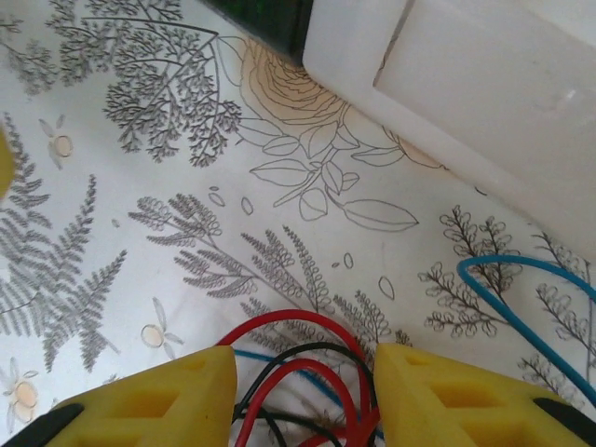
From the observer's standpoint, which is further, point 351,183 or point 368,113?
point 351,183

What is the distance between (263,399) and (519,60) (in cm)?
10.9

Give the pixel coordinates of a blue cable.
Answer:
(519, 260)

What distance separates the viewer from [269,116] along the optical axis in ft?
0.35

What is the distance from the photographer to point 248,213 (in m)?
0.11

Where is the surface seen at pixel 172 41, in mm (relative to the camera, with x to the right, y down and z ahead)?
(-40, -56, 112)

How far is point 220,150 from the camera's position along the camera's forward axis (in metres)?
0.11

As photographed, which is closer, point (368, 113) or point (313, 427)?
point (368, 113)

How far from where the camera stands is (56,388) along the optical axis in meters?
0.14

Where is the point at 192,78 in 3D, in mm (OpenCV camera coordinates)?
(-33, -45, 112)

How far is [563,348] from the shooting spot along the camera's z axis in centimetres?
9.3

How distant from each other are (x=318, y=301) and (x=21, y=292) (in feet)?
0.38

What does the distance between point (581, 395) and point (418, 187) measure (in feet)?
0.22

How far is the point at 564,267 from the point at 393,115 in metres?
0.06

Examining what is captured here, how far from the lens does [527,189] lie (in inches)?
2.42

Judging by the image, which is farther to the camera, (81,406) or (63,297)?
(63,297)

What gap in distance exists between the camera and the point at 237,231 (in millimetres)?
113

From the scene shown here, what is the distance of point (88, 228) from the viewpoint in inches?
5.01
